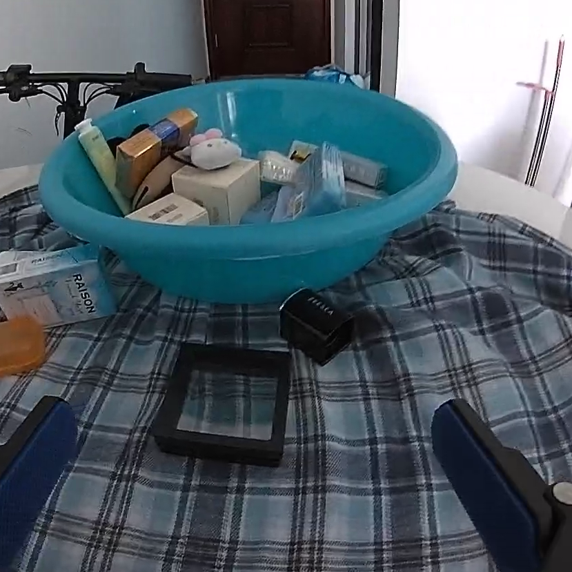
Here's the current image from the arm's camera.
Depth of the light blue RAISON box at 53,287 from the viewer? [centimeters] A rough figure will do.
28 cm.
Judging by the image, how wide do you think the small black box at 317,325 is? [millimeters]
51 mm.
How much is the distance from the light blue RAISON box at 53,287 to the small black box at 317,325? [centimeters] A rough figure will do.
18 cm.
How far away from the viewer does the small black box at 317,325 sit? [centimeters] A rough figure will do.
26 cm.
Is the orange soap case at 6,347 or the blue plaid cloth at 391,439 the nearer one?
The blue plaid cloth.
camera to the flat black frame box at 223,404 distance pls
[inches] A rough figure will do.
10 in.
